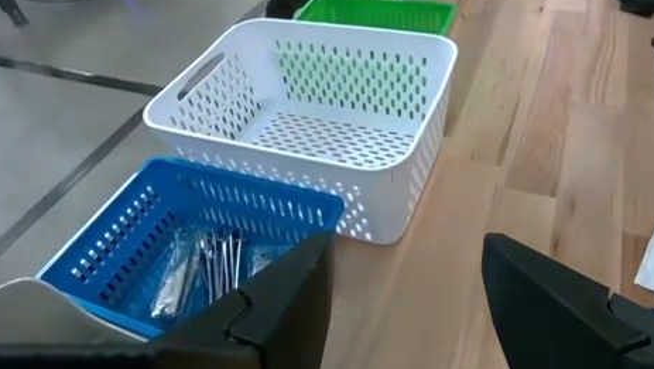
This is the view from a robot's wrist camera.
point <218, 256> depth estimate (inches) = 12.7
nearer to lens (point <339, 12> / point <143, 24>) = point <339, 12>
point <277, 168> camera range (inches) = 11.2
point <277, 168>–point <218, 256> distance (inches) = 3.3
